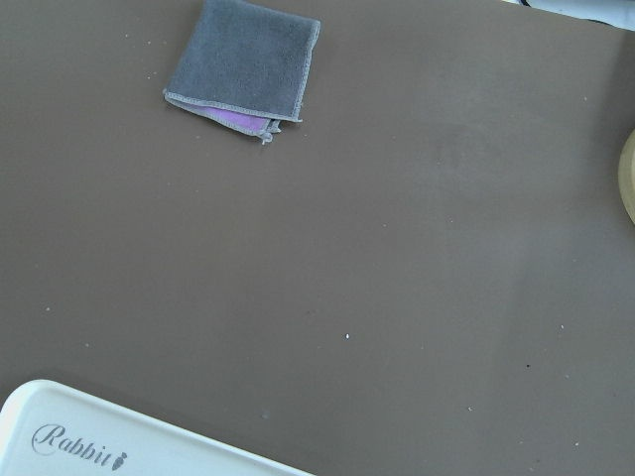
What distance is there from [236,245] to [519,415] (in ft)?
0.915

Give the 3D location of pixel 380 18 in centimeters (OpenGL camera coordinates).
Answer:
(6.1, 21.7, -45.6)

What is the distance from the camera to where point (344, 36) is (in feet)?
1.494

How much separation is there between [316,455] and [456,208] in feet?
0.798

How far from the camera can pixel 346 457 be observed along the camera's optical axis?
37.6cm

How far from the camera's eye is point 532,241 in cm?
39.9

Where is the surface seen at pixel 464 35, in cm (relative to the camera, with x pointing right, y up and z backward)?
(14.2, 19.5, -44.4)

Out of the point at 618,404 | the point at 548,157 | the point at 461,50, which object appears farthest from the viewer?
the point at 461,50

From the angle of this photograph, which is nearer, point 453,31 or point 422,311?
point 422,311

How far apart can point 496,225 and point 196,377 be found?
0.294 meters

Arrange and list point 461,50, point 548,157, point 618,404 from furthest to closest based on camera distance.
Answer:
1. point 461,50
2. point 548,157
3. point 618,404

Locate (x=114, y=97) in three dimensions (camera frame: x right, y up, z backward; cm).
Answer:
(-20.6, 14.0, -46.3)

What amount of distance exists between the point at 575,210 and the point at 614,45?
0.552 ft

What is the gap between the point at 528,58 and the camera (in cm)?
43.4

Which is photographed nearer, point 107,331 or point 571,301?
point 571,301

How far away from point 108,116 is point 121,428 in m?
0.296

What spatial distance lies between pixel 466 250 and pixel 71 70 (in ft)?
1.420

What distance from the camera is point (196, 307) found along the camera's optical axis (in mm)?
412

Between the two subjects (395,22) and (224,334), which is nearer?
(224,334)

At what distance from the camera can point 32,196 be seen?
448mm

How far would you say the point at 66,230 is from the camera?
0.438 meters

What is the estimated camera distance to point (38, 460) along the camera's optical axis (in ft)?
1.290

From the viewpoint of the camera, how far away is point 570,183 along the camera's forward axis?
0.406m
